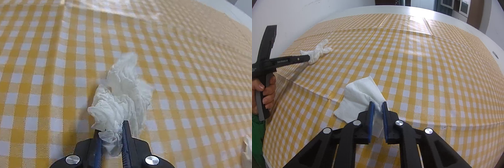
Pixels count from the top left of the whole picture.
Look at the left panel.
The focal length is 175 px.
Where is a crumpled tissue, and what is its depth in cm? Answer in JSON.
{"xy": [121, 96], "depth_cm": 13.8}
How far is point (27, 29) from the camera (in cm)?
19.2
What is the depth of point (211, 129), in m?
0.169
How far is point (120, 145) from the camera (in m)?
0.111
